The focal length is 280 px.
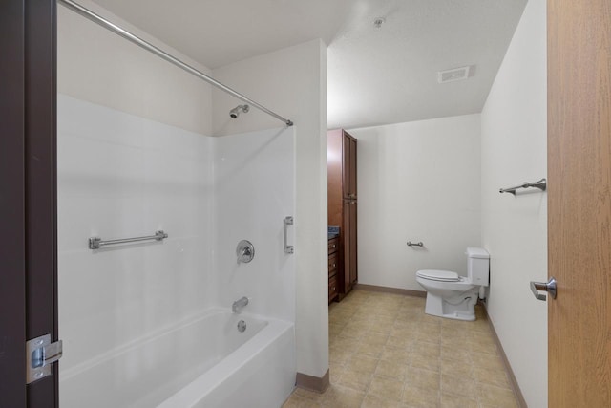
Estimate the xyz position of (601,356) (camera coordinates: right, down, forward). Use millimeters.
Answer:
(594, 306, 556)

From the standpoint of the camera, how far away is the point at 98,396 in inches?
57.9

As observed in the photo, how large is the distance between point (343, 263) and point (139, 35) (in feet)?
9.71

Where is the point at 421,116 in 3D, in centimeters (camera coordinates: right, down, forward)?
(147, -111, 352)

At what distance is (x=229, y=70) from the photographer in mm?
2277

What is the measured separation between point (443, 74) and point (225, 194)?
84.2 inches

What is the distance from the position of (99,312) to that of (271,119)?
161 centimetres

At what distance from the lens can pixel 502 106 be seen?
2.18 meters

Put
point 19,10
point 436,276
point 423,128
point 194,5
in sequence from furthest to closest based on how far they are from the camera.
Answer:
point 423,128 → point 436,276 → point 194,5 → point 19,10

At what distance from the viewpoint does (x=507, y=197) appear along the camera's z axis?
2.04 metres

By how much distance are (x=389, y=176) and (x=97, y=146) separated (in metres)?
3.30

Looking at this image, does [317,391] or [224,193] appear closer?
[317,391]

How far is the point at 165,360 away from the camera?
1.81 metres

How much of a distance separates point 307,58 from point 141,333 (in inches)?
83.7

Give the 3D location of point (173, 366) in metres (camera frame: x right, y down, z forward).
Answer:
(-0.88, 1.08, 1.84)

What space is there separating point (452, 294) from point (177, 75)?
3.35 meters

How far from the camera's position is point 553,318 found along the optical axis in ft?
2.75

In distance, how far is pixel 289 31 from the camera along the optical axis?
6.01 feet

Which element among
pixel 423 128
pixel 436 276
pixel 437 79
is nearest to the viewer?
pixel 437 79

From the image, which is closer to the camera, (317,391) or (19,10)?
(19,10)

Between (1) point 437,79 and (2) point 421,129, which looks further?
(2) point 421,129

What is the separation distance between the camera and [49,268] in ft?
2.00

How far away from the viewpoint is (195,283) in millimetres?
2158
